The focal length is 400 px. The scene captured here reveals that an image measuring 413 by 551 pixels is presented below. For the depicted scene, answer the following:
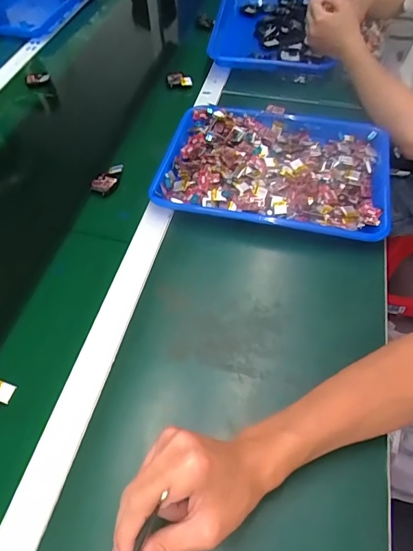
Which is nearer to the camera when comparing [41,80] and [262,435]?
[262,435]

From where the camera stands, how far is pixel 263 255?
0.54m

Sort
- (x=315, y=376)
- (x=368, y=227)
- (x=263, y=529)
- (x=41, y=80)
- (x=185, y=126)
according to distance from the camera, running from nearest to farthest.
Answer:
(x=263, y=529)
(x=315, y=376)
(x=368, y=227)
(x=185, y=126)
(x=41, y=80)

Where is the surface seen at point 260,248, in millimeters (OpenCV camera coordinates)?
(74, -37, 552)

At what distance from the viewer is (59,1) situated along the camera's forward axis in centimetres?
109.5

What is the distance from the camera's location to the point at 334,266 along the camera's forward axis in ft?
1.69

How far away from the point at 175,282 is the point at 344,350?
0.22 meters

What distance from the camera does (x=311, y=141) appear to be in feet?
2.11

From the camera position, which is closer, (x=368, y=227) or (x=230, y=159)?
(x=368, y=227)

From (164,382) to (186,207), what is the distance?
0.24 metres

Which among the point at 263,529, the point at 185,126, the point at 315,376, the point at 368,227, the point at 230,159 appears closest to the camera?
the point at 263,529

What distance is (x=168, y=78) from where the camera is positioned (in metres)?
0.79

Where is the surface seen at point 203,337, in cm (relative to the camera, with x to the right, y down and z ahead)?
(-0.4, 7.2, 46.6)

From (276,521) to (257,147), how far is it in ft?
1.61

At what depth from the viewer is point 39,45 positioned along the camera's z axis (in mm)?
886

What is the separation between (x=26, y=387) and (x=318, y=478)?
41.9 centimetres

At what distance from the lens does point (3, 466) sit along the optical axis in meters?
0.55

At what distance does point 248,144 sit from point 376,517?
500mm

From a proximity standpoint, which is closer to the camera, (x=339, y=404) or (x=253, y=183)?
(x=339, y=404)

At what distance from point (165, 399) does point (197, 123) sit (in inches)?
17.97

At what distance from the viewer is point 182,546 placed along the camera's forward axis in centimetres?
30.0

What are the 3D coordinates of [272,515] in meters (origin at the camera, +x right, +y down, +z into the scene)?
(0.060, 0.219, 0.366)

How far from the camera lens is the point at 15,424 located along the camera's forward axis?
1.843ft
